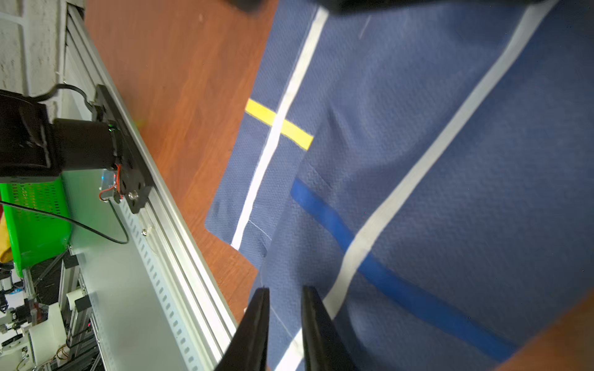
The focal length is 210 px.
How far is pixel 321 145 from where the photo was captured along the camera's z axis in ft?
0.374

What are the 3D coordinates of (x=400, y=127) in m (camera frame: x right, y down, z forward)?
(0.049, -0.023, 0.091)

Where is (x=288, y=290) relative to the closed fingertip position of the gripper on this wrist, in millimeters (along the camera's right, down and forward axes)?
(-1, 11, 33)

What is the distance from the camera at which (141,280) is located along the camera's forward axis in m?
0.314

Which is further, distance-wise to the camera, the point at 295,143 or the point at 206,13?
the point at 206,13

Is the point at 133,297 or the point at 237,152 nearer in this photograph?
the point at 237,152

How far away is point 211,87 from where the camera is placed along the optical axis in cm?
17.8

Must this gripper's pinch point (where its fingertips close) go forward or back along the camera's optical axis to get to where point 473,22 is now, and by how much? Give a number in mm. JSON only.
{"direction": "back", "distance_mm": 19}

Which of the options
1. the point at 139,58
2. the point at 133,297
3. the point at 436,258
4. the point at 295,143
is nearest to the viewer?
the point at 436,258

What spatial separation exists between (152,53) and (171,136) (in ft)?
0.292

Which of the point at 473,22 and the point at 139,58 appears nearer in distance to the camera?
the point at 473,22

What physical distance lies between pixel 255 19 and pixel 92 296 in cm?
66.9

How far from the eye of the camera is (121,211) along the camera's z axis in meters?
0.326

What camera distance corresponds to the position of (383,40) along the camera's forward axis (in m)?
0.091

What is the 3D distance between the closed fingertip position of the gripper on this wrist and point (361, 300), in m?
0.040

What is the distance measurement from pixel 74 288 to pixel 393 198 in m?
0.851

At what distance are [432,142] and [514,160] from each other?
2.6 cm

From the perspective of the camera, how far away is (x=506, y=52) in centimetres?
7.3

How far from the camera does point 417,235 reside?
94 mm

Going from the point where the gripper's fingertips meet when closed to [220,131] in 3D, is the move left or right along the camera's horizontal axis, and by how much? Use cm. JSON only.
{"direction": "left", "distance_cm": 5.9}

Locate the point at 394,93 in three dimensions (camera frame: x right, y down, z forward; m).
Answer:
(0.046, -0.037, 0.091)

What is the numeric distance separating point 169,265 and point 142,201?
86mm

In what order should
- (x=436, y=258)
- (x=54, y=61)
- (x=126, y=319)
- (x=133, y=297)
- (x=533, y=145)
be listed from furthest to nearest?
(x=54, y=61) > (x=126, y=319) > (x=133, y=297) > (x=436, y=258) > (x=533, y=145)

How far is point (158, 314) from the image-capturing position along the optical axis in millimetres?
293

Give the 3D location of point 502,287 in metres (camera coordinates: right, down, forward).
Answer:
(0.086, 0.039, 0.083)

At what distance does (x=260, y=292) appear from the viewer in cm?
8.8

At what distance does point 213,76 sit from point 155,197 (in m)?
0.164
